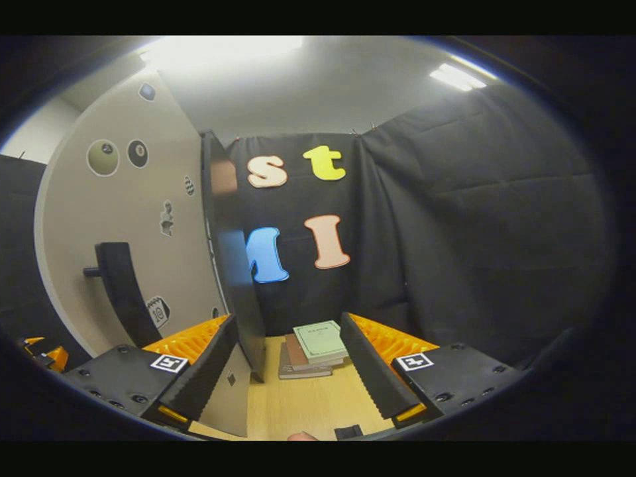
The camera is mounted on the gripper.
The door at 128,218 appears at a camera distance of 6.1 in.
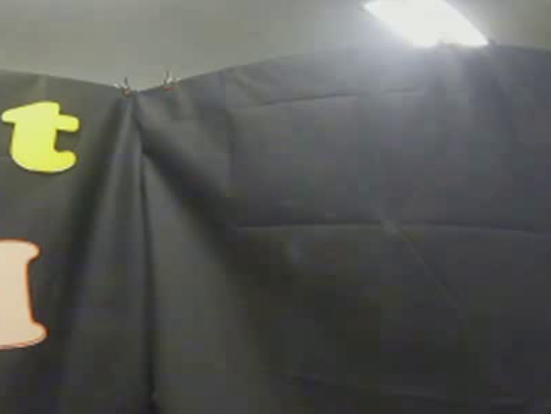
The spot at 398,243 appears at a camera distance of 32.0 in.
